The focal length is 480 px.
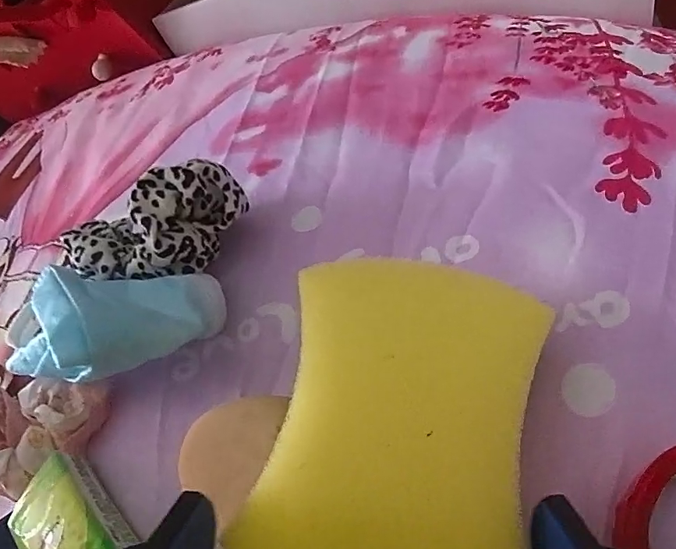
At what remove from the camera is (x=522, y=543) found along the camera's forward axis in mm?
97

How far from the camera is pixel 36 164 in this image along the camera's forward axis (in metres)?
0.352

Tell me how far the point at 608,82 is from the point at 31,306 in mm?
275

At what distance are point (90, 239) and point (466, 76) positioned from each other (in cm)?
19.9

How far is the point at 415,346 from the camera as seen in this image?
12.0 cm

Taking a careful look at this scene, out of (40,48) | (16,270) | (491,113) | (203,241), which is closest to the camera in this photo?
(203,241)

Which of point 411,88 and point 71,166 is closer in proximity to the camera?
point 411,88

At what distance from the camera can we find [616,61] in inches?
8.46

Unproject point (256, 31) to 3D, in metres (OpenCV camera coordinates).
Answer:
(-0.069, -0.207, 0.363)

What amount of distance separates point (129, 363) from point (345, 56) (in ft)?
0.735

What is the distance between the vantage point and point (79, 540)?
0.423ft

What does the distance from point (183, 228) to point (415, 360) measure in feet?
0.364

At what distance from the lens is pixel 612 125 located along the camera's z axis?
190 mm

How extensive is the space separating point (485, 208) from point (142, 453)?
166 millimetres

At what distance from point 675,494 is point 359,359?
4.06 inches

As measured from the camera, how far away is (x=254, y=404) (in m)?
0.150

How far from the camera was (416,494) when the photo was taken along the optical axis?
10.0cm

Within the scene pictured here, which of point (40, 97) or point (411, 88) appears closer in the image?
point (411, 88)

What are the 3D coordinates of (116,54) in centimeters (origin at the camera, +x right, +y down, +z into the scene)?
(-21.7, -22.7, 40.4)

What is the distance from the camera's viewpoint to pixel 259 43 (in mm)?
334

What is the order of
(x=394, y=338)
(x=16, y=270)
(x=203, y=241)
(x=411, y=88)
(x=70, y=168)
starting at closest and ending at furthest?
1. (x=394, y=338)
2. (x=203, y=241)
3. (x=411, y=88)
4. (x=16, y=270)
5. (x=70, y=168)

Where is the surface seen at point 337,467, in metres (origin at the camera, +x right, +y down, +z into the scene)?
(0.000, 0.045, 0.105)
